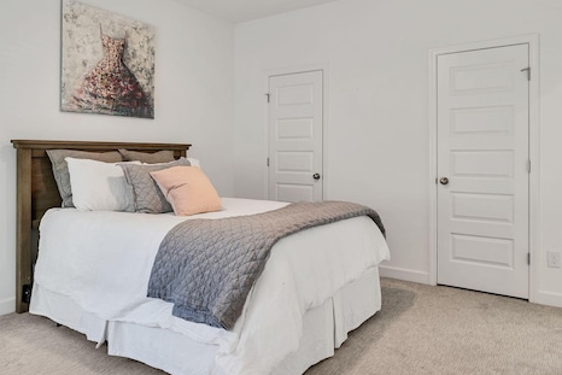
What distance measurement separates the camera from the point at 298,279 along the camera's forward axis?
2057mm

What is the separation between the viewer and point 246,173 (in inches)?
190

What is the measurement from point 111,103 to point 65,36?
23.9 inches

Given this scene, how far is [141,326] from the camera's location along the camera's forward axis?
224cm

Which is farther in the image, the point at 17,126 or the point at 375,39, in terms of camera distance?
the point at 375,39

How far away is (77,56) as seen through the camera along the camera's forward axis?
3340mm

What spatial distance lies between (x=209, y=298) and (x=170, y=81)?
2.82m

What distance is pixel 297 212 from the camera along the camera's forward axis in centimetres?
255

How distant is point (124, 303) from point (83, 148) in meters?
1.54

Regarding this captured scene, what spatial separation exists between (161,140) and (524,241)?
3.22 meters

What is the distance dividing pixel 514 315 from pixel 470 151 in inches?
49.9

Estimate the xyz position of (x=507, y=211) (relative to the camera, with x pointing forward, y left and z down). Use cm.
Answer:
(331, -177, 19)

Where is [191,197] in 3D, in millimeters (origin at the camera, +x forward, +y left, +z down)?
(2847, 589, 60)

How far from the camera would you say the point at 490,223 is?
11.1 feet

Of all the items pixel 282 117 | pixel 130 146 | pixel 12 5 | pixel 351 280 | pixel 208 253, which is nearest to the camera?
pixel 208 253

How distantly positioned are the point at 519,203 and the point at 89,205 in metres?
3.10

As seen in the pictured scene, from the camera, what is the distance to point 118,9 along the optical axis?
3.63m

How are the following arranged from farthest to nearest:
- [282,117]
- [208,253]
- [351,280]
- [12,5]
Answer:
[282,117], [12,5], [351,280], [208,253]

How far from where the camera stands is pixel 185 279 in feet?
6.47

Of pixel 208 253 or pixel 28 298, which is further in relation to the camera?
pixel 28 298

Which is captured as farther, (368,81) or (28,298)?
(368,81)

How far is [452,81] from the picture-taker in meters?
3.48

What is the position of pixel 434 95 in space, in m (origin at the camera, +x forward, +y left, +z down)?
(3.55, -1.31, -0.78)
